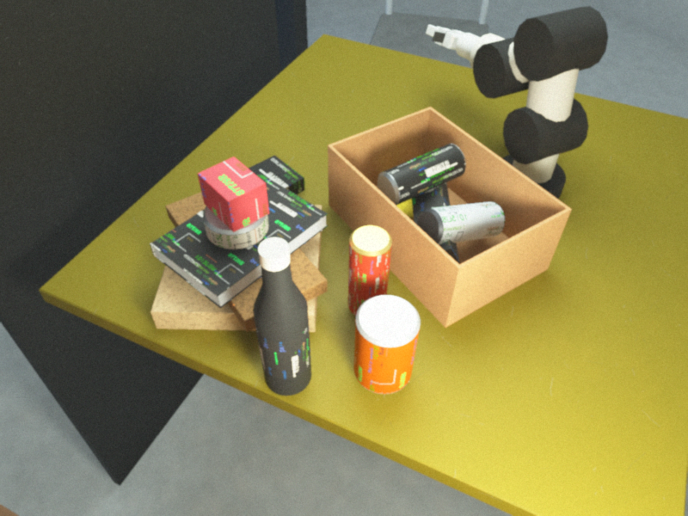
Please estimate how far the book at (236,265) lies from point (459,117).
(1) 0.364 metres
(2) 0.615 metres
2
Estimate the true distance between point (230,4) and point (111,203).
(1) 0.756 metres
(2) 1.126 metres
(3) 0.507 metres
3
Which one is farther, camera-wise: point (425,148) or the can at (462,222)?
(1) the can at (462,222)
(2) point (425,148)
2
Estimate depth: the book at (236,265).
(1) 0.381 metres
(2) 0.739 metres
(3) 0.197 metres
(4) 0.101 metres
2
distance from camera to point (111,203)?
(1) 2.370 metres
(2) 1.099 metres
2
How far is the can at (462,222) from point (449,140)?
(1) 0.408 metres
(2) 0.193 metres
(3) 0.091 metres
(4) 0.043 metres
2
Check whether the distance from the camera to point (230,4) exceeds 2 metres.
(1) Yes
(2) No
2
